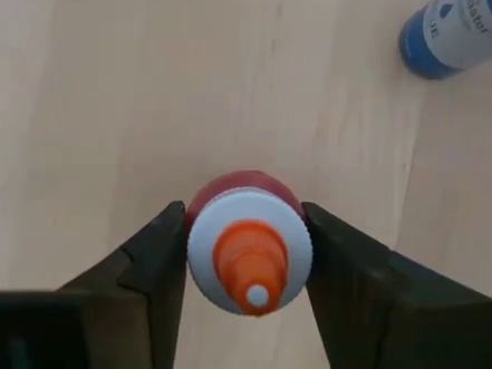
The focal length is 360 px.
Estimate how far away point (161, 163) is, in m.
0.181
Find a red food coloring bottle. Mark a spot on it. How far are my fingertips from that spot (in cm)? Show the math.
Where the fingertips would meet: at (239, 228), depth ~ 10.9 cm
Red food coloring bottle: at (247, 195), depth ~ 8.1 cm
Forward = object depth - fingertip depth = 8.1 - 10.9 = -2.8 cm
Right of the fingertips ~ -0.1 cm
Down from the fingertips ~ -1.2 cm
Straight-line distance = sqrt(forward**2 + right**2 + down**2) = sqrt((-2.8)**2 + (-0.1)**2 + (-1.2)**2) = 3.0 cm
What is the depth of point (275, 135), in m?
0.176
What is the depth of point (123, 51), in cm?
18.3
